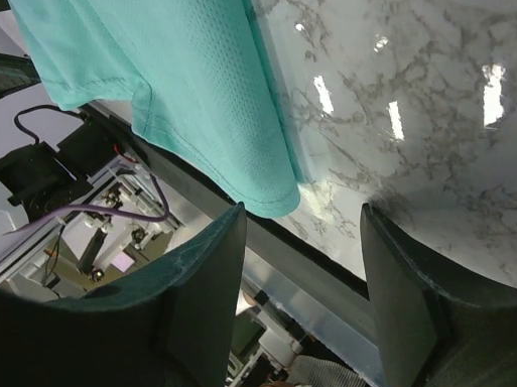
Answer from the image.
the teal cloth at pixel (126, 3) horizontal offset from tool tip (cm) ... left 6.0
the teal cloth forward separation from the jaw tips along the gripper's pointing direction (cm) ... 4.8
